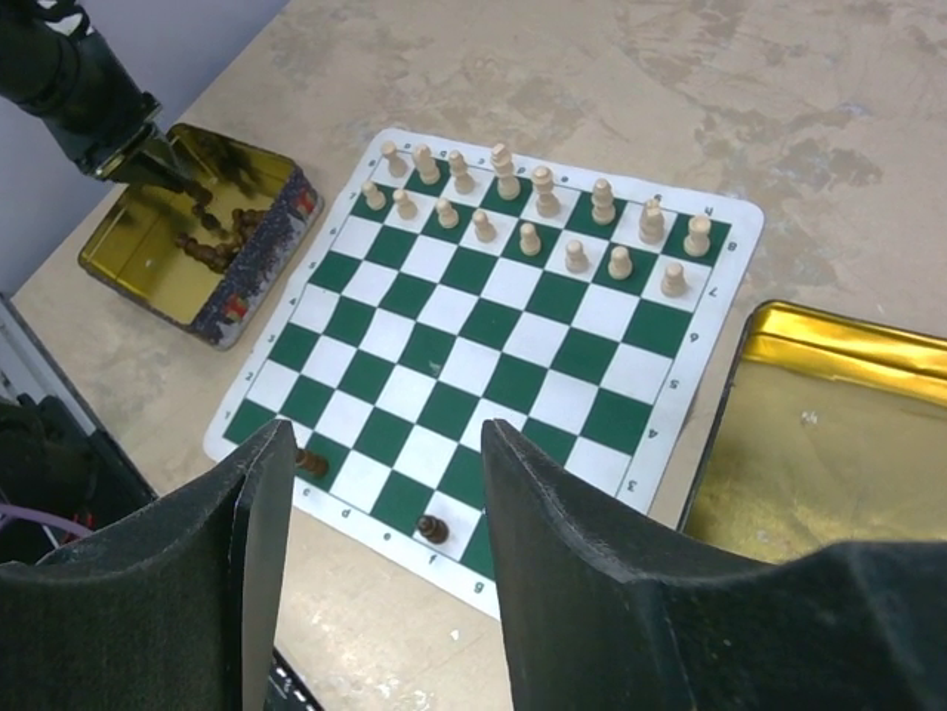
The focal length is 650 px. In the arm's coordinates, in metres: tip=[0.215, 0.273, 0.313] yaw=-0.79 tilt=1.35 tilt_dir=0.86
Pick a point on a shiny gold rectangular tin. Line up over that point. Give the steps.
Shiny gold rectangular tin: at (858, 448)
Where the gripper would land: (553, 581)
Error right in the image ≈ 0.185 m
Error up in the image ≈ 0.067 m
Image right, in the arm's axes = (cos(yaw), sin(yaw)) = (cos(-0.79), sin(-0.79)) = (0.704, -0.710)
Image up, in the arm's axes = (-sin(yaw), cos(yaw)) = (0.710, 0.704)
Move = error right · image right + error up · image up = 0.185 · (0.704, -0.710) + 0.067 · (0.710, 0.704) = (0.178, -0.084) m
Target = tip + move = (0.215, 0.273) + (0.178, -0.084) = (0.393, 0.189) m
Length of the move = √(0.178² + (-0.084)²) = 0.197 m
Lined up to begin with (within 0.02 m)? 0.197 ≥ 0.02, so no
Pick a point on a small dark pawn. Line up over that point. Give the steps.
Small dark pawn: at (431, 526)
Where the gripper would land: (553, 581)
Error right in the image ≈ -0.071 m
Error up in the image ≈ 0.034 m
Image right, in the arm's axes = (cos(yaw), sin(yaw)) = (cos(-0.79), sin(-0.79)) = (0.704, -0.710)
Image up, in the arm's axes = (-sin(yaw), cos(yaw)) = (0.710, 0.704)
Move = error right · image right + error up · image up = -0.071 · (0.704, -0.710) + 0.034 · (0.710, 0.704) = (-0.026, 0.074) m
Target = tip + move = (0.215, 0.273) + (-0.026, 0.074) = (0.189, 0.347) m
Length of the move = √((-0.026)² + 0.074²) = 0.078 m
Lined up to begin with (within 0.02 m)? 0.078 ≥ 0.02, so no
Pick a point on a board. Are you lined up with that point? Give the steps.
Board: at (435, 332)
Where the gripper would land: (553, 581)
Error right in the image ≈ -0.070 m
Error up in the image ≈ 0.186 m
Image right, in the arm's axes = (cos(yaw), sin(yaw)) = (cos(-0.79), sin(-0.79)) = (0.704, -0.710)
Image up, in the arm's axes = (-sin(yaw), cos(yaw)) = (0.710, 0.704)
Move = error right · image right + error up · image up = -0.070 · (0.704, -0.710) + 0.186 · (0.710, 0.704) = (0.083, 0.181) m
Target = tip + move = (0.215, 0.273) + (0.083, 0.181) = (0.298, 0.454) m
Length of the move = √(0.083² + 0.181²) = 0.199 m
Lined up (within 0.02 m)? 0.199 ≥ 0.02, so no
